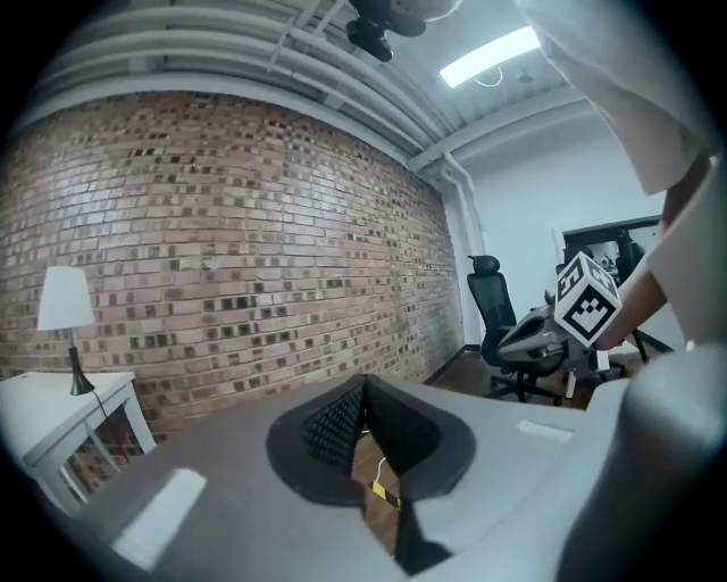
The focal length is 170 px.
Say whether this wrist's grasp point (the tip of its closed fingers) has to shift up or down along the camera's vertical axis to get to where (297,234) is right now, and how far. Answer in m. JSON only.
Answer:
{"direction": "up", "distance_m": 0.345}

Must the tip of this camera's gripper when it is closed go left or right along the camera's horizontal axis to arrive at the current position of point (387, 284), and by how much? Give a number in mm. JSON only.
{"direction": "right", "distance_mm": 182}

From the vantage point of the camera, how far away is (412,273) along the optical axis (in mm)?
1502

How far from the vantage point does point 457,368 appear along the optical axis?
1.713 metres

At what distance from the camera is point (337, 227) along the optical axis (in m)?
1.041

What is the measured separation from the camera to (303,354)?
0.817 meters

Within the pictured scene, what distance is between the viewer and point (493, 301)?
111.9cm

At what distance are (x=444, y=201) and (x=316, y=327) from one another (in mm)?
2580

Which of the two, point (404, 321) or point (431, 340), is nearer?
point (404, 321)

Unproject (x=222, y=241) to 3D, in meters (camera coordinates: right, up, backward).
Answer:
(-0.625, 0.212, -0.625)

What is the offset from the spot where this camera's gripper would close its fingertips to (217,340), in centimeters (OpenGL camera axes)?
(-61.6, -16.3, -46.8)

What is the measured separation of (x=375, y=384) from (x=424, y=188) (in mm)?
2443

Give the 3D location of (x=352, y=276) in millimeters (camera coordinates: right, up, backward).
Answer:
(-62, 77, -1072)

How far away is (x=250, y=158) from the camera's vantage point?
708 millimetres

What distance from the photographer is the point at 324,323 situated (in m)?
0.912

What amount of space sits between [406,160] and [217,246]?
2.139 meters

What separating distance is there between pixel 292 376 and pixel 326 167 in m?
1.308

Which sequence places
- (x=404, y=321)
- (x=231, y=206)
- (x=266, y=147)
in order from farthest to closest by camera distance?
(x=404, y=321) > (x=266, y=147) > (x=231, y=206)

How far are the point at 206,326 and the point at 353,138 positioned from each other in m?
1.766

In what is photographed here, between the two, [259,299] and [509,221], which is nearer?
[259,299]

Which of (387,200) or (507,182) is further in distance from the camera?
(507,182)

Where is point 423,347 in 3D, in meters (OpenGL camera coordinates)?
(0.559, -0.539, -1.490)

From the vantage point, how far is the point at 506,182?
1.573 m

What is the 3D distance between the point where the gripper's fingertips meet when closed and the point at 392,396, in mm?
32

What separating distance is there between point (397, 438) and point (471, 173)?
285.2 cm

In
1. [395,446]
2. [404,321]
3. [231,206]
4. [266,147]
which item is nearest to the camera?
[395,446]

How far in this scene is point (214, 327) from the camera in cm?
57.7
